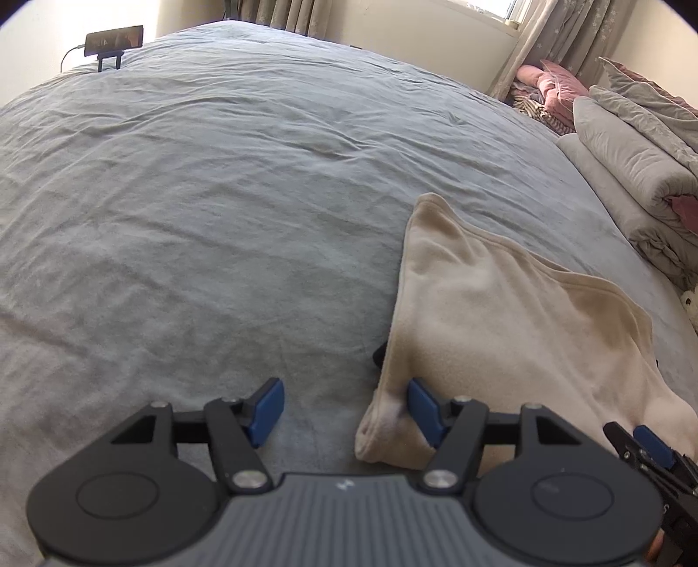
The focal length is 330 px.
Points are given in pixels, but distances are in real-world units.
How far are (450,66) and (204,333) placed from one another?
2409 mm

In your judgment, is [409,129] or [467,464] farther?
[409,129]

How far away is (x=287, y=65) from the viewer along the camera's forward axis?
23.24 inches

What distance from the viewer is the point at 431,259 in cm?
23.6

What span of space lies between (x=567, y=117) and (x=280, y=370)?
1823 millimetres

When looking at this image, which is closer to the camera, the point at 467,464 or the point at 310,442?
the point at 467,464

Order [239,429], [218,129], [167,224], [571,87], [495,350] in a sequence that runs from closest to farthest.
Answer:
[239,429] → [495,350] → [167,224] → [218,129] → [571,87]

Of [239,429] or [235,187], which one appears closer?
[239,429]

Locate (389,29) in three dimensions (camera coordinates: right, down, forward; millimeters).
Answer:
(310, -1893, 1610)

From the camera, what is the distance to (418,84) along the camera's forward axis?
0.743 meters

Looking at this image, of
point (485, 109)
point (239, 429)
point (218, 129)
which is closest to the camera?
point (239, 429)

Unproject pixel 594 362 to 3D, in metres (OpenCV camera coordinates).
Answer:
(0.230, 0.051, 0.232)

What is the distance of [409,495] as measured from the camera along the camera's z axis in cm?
5.6

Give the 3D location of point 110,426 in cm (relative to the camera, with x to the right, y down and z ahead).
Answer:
(-11.7, 6.0, 12.4)

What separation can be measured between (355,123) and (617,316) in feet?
1.365

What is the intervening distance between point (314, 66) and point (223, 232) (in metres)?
0.652

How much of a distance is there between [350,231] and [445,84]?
101.5cm

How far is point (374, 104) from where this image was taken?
50.3 cm

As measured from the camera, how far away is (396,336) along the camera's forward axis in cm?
16.9

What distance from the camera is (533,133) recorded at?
2.668 feet

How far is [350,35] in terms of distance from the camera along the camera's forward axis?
1688 mm

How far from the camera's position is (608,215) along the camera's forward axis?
0.553 m

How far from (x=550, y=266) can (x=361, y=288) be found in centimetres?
21.8
